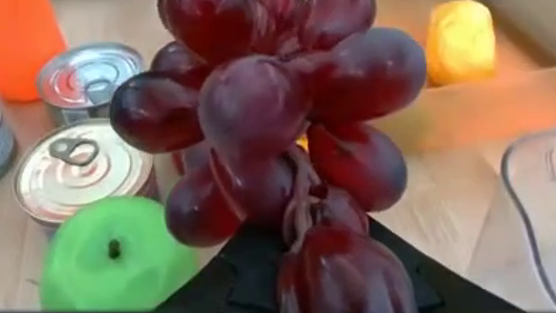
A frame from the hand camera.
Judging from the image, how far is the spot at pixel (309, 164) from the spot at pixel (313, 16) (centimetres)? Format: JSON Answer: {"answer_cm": 3.2}
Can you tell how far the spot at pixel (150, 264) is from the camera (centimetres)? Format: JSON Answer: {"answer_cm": 21.2}
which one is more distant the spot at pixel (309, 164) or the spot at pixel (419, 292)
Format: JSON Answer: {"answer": "spot at pixel (309, 164)"}
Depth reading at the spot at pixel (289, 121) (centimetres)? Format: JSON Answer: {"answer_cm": 8.1}
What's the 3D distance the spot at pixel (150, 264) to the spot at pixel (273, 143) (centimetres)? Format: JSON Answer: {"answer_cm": 15.2}
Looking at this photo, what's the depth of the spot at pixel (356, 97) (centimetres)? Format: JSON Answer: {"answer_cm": 8.7}
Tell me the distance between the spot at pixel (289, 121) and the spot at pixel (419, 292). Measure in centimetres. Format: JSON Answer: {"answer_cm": 3.5}
